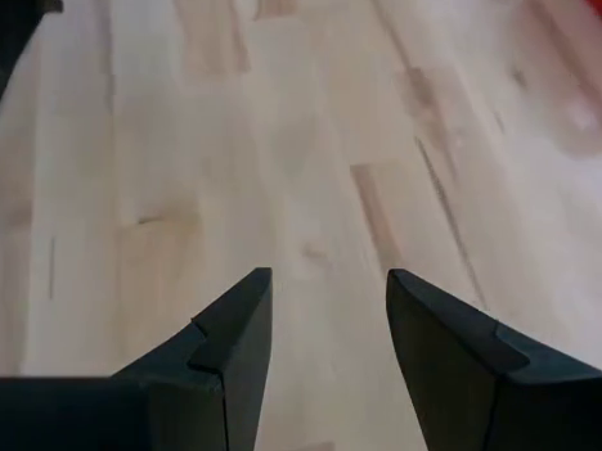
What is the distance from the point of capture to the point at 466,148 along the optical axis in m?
0.25

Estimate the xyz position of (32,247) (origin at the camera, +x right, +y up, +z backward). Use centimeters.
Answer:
(-14.0, -1.1, -21.7)

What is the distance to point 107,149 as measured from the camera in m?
0.24

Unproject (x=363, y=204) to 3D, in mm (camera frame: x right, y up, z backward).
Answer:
(34, 11, -231)

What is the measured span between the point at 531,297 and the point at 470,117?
113 mm

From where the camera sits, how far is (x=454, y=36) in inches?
11.23

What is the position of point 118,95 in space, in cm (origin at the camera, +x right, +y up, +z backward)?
(-11.3, 8.1, -25.9)

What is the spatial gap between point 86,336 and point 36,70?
0.18m

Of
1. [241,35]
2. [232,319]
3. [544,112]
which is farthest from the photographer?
[241,35]

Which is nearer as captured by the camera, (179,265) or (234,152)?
(179,265)

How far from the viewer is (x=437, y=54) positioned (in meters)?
0.28

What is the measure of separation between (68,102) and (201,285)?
14.8 centimetres

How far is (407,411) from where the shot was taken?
0.19m

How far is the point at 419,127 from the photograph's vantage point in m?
0.25

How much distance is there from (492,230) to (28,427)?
230 mm

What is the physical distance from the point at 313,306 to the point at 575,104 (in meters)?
0.21

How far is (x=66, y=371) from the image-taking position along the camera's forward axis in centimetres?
19.3

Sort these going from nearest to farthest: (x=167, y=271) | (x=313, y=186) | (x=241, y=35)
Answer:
(x=167, y=271) → (x=313, y=186) → (x=241, y=35)

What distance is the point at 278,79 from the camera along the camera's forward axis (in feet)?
0.88

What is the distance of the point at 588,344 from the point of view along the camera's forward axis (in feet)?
0.66

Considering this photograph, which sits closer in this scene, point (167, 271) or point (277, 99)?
point (167, 271)

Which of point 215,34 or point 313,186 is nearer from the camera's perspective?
point 313,186

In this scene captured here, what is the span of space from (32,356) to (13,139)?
129mm
